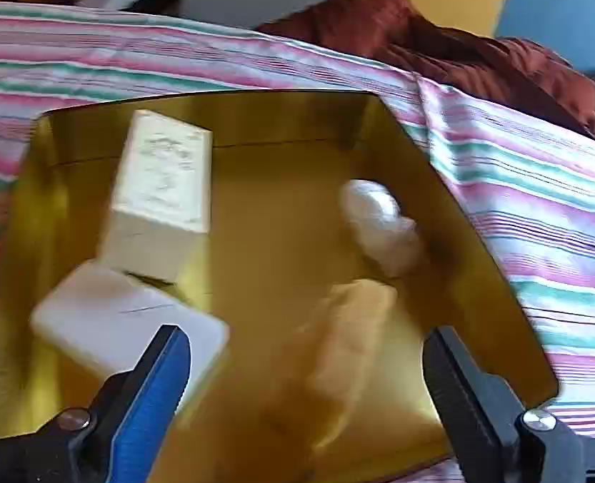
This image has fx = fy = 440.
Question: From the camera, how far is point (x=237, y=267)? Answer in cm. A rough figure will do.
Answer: 28

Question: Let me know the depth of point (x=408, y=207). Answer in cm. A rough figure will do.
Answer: 32

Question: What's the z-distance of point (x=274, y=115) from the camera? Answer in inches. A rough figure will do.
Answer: 13

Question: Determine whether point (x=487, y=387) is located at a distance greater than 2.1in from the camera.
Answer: yep

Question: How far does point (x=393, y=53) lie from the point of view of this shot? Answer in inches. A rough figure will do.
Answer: 23

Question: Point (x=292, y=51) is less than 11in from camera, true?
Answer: nope

